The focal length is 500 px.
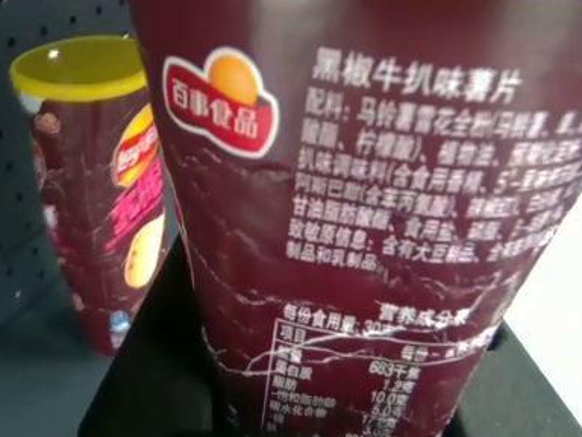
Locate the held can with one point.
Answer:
(387, 204)

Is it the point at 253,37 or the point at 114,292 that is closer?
the point at 253,37

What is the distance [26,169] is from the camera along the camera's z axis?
13.00 inches

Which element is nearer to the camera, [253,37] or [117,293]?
[253,37]

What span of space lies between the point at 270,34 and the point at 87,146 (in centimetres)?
22.0

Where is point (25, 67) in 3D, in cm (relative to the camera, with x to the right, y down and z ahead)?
(-12.4, -7.0, 22.6)

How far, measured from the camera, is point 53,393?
320mm

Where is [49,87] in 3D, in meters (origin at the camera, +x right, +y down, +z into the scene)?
(-0.109, -0.059, 0.220)

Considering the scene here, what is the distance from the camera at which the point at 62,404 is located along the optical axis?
31.6 centimetres

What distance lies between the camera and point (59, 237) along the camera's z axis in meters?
0.269

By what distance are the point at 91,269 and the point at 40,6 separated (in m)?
0.167

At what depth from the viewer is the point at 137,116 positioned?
0.249m

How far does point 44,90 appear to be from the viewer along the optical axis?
0.220 m

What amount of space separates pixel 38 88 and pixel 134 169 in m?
0.065

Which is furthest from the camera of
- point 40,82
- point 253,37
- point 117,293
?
point 117,293

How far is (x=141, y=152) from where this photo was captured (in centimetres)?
26.8

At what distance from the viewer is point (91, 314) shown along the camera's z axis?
0.306 m

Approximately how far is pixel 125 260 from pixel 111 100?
0.099 meters
